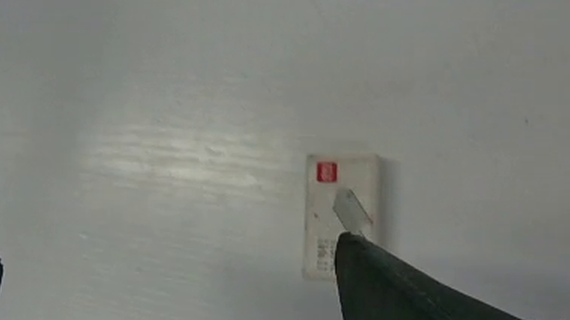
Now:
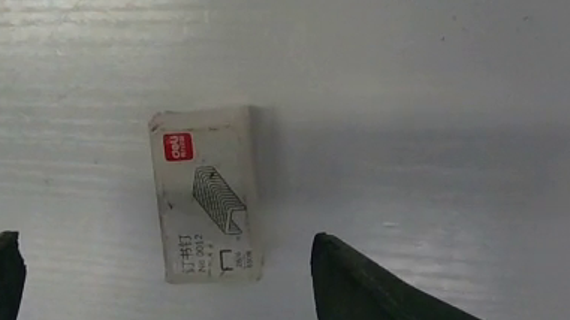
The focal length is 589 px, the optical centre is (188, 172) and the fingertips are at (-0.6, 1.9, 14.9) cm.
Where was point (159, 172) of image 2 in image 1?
[310, 190]
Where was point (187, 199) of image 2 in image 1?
[329, 212]
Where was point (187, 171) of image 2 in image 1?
[331, 191]
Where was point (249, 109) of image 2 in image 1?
[376, 156]
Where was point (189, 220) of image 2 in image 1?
[328, 229]
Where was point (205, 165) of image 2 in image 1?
[345, 187]
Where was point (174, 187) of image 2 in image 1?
[320, 202]
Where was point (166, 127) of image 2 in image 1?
[319, 157]
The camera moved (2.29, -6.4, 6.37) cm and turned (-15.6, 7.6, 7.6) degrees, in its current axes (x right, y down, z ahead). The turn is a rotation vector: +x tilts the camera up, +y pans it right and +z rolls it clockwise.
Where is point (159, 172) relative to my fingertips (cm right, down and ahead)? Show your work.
Match in image 1: (310, 190)
Lens distortion: small
With the camera's turn undone = (310, 190) rotated by (15.6, -7.6, -7.6) degrees = (223, 17)
Disparity in y = 17 - 172 = -155 px
Pixels from centre = 17 - 172 = -155 px
Depth = (focal length * move down - pixels from centre * move ahead) / disparity = (589 * (-6.4) - (-155) * 6.37) / (-155) = (-3769.6 - (-987.35)) / (-155) = -2782.25 / (-155) = 17.9 cm
Right of the camera = (x - centre x) * depth / focal length = (159 - 188) * 17.9 / 589 = -0.9 cm
Down from the camera = (y - centre y) * depth / focal length = (172 - 172) * 17.9 / 589 = 0.0 cm
Offset = (right, down, depth) - fingertips = (-0.9, 0.0, 17.9) - (-0.6, 1.9, 14.9) = (-0.3, -1.9, 3.0) cm
Between the fingers? no
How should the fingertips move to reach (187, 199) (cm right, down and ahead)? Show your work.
Match in image 1: (329, 212)
Lens distortion: small
With the camera's turn undone = (329, 212) rotated by (15.6, -7.6, -7.6) degrees = (244, 37)
Disparity in y = 37 - 199 = -162 px
Pixels from centre = 37 - 172 = -135 px
Depth = (focal length * move down - pixels from centre * move ahead) / disparity = (589 * (-6.4) - (-135) * 6.37) / (-162) = (-3769.6 - (-859.95)) / (-162) = -2909.65 / (-162) = 18.0 cm
Right of the camera = (x - centre x) * depth / focal length = (187 - 188) * 18.0 / 589 = 0.0 cm
Down from the camera = (y - centre y) * depth / focal length = (199 - 172) * 18.0 / 589 = 0.8 cm
Offset = (right, down, depth) - fingertips = (0.0, 0.8, 18.0) - (-0.6, 1.9, 14.9) = (0.6, -1.1, 3.1) cm
Between the fingers? no
